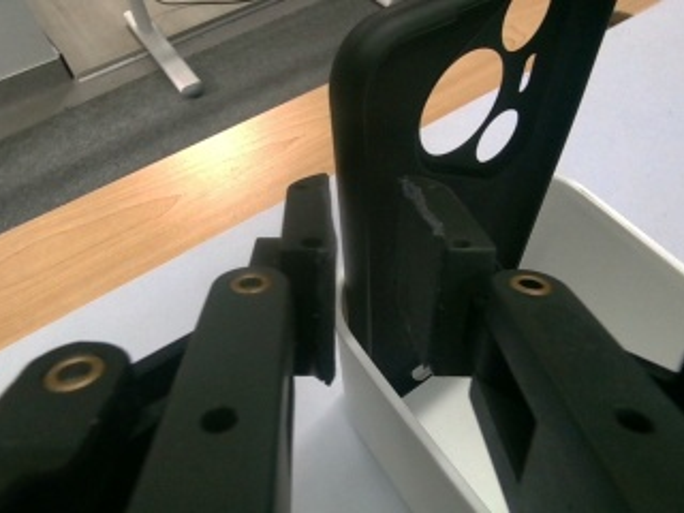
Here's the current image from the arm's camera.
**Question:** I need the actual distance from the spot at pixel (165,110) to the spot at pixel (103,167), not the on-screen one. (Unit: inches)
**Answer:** 10.0 inches

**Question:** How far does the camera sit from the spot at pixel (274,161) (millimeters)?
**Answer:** 320 millimeters

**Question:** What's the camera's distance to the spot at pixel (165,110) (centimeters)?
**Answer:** 132.1 centimeters

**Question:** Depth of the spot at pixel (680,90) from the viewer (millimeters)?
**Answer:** 328 millimeters

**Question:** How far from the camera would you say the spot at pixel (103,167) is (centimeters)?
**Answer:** 119.7 centimeters

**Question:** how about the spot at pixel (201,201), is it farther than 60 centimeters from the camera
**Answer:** no

